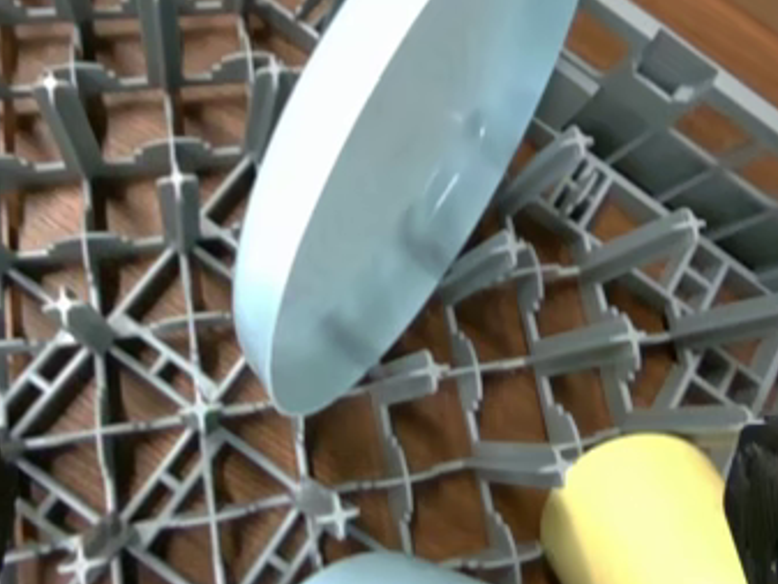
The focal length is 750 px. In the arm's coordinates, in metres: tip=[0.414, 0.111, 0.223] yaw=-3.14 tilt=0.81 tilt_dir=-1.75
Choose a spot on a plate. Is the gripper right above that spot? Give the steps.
Plate: at (416, 130)
Where the gripper would land: (259, 462)
Gap right in the picture ≈ 0.047 m
Gap up in the picture ≈ 0.118 m
Picture right, in the arm's axes = (cos(yaw), sin(yaw)) = (cos(-3.14), sin(-3.14)) = (-1.000, -0.002)
Picture up, in the arm's axes = (-sin(yaw), cos(yaw)) = (0.002, -1.000)
Move = gap right · picture right + gap up · picture up = 0.047 · (-1.000, -0.002) + 0.118 · (0.002, -1.000) = (-0.047, -0.118) m
Goal = tip + move = (0.414, 0.111) + (-0.047, -0.118) = (0.367, -0.007) m
Length of the move = √((-0.047)² + (-0.118)²) = 0.127 m
Lined up (within 0.02 m)? 0.127 ≥ 0.02, so no
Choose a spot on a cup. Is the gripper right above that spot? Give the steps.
Cup: at (647, 522)
Where the gripper would land: (259, 462)
Gap right in the picture ≈ 0.126 m
Gap up in the picture ≈ -0.017 m
Picture right, in the arm's axes = (cos(yaw), sin(yaw)) = (cos(-3.14), sin(-3.14)) = (-1.000, -0.002)
Picture up, in the arm's axes = (-sin(yaw), cos(yaw)) = (0.002, -1.000)
Move = gap right · picture right + gap up · picture up = 0.126 · (-1.000, -0.002) + (-0.017) · (0.002, -1.000) = (-0.126, 0.017) m
Goal = tip + move = (0.414, 0.111) + (-0.126, 0.017) = (0.288, 0.128) m
Length of the move = √((-0.126)² + 0.017²) = 0.127 m
Lined up (within 0.02 m)? 0.127 ≥ 0.02, so no
